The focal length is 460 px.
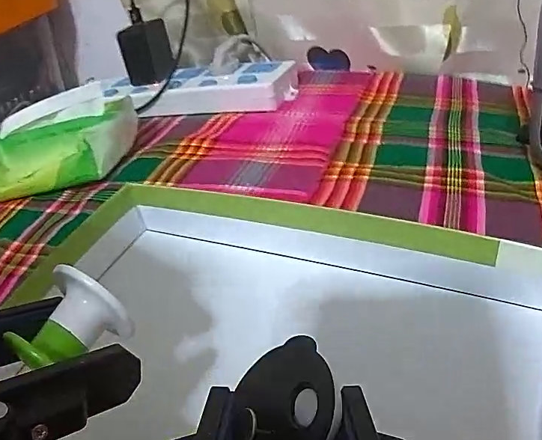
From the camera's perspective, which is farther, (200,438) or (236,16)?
(236,16)

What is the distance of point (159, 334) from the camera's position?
211 mm

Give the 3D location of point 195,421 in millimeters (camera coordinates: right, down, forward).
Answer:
(-31, 79, 169)

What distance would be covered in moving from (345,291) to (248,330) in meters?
0.049

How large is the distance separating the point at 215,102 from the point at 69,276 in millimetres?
317

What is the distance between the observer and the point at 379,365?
177 mm

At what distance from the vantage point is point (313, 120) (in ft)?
1.253

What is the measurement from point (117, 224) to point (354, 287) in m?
0.141

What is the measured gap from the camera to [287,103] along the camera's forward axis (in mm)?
423

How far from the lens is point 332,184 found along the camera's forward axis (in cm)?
29.7

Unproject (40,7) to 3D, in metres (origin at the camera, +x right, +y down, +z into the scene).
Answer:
(-0.294, -0.286, 0.498)

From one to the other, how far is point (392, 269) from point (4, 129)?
350mm

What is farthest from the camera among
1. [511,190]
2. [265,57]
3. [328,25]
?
[265,57]

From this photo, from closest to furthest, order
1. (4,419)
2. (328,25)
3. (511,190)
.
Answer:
(4,419) < (511,190) < (328,25)

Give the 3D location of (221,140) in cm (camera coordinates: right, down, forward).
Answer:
(-4.1, -6.6, 37.3)

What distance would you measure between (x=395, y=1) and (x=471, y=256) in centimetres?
32.1

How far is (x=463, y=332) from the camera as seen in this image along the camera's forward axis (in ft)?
0.598

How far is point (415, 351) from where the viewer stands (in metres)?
0.180

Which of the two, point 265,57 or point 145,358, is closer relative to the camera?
point 145,358

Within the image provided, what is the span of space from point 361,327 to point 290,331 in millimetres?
31

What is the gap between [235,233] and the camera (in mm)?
247

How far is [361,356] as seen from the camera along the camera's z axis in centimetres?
18.3

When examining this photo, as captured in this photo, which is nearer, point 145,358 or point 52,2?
point 145,358
